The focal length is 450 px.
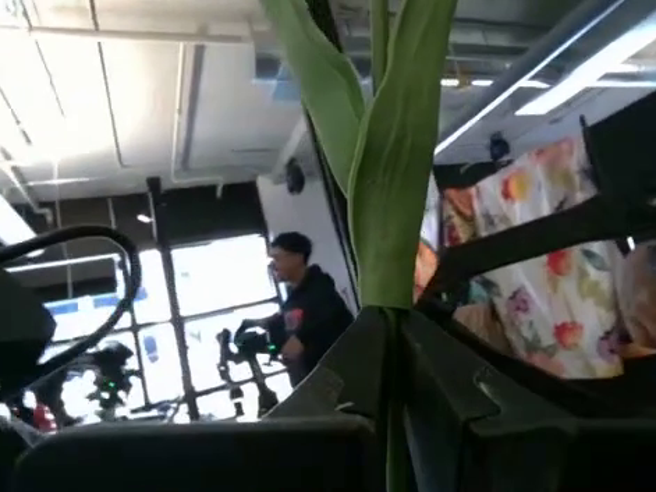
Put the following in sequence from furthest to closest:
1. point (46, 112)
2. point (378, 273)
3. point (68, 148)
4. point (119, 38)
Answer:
point (68, 148) > point (46, 112) > point (119, 38) > point (378, 273)

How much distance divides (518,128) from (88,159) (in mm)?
4004

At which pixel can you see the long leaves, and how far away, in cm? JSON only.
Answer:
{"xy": [379, 123], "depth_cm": 10.3}

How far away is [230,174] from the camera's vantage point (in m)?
4.851

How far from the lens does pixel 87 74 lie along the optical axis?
3.178 m

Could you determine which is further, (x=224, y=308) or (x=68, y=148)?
(x=224, y=308)

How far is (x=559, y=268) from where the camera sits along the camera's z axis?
1975 millimetres

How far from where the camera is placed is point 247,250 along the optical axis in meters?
4.650

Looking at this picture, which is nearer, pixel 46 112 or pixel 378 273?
pixel 378 273

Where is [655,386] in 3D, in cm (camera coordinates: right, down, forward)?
(125.3, 53.9, 164.3)

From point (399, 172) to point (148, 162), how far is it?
15.038ft

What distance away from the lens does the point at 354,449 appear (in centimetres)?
3.4

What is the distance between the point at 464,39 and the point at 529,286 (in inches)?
83.70

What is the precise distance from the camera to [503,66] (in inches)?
136.63

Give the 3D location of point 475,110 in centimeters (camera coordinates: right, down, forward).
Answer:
(112.9, -103.1, 339.9)

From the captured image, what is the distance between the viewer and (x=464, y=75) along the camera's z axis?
135.17 inches

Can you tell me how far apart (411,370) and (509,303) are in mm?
2388

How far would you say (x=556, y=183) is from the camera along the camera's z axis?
1940 mm
